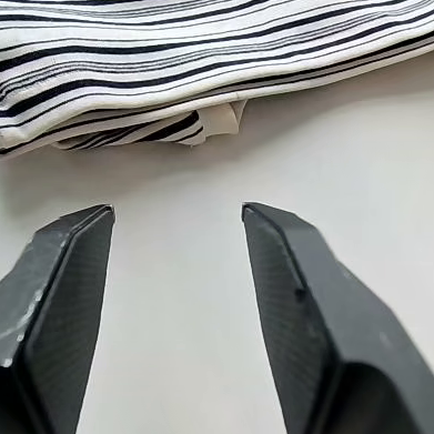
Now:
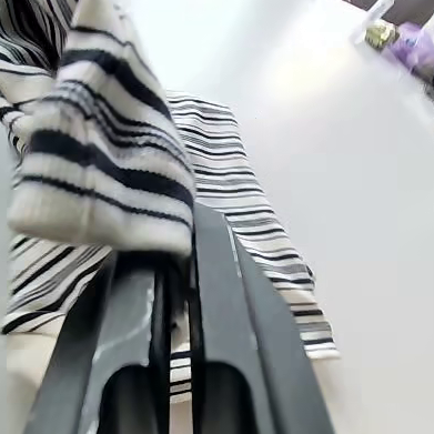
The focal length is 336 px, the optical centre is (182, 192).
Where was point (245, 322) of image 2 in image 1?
moved
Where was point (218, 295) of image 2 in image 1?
moved
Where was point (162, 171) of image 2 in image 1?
moved
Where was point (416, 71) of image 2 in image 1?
out of view
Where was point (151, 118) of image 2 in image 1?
moved
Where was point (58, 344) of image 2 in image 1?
on the gripper
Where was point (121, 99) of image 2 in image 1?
moved
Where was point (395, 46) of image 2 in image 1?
out of view
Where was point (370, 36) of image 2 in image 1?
out of view
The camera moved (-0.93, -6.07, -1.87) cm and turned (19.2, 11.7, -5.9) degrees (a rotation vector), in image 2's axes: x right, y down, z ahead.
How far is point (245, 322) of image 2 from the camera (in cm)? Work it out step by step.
Same point in image 1: it moved, so can't triangulate
Estimated depth ≈ 6.0 cm
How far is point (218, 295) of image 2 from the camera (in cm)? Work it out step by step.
Same point in image 1: it moved, so can't triangulate
Estimated depth ≈ 6.2 cm
